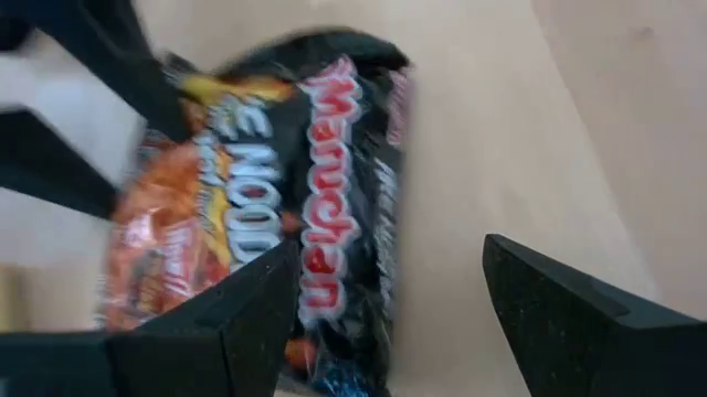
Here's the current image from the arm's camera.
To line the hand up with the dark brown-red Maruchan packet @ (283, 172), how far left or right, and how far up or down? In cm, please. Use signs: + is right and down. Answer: (-3.3, -2.1)
